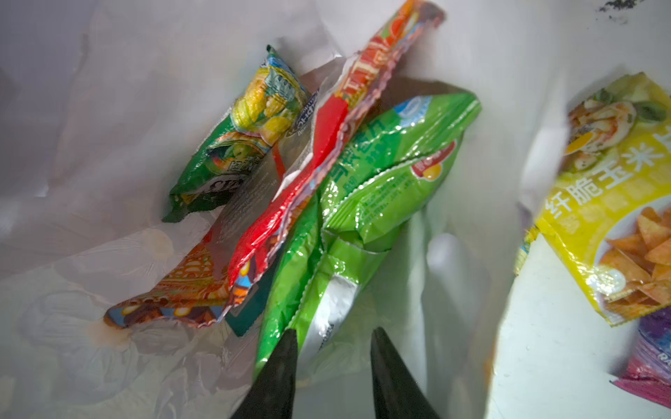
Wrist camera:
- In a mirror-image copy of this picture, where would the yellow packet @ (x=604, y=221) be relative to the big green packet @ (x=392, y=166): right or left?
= left
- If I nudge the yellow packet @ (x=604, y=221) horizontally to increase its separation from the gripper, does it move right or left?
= right
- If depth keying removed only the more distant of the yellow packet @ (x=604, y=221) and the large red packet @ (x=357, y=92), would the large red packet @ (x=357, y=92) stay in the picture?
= yes
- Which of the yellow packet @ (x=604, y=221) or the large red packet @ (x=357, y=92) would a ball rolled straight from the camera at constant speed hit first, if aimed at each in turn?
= the large red packet
